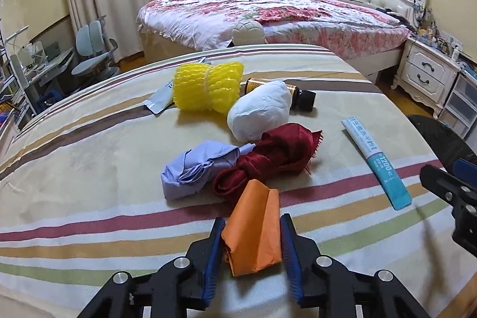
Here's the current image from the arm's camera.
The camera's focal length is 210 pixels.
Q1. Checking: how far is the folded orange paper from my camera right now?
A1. 4.1 in

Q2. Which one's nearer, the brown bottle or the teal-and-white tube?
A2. the teal-and-white tube

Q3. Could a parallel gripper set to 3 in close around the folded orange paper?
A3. yes

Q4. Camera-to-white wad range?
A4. 5.9 in

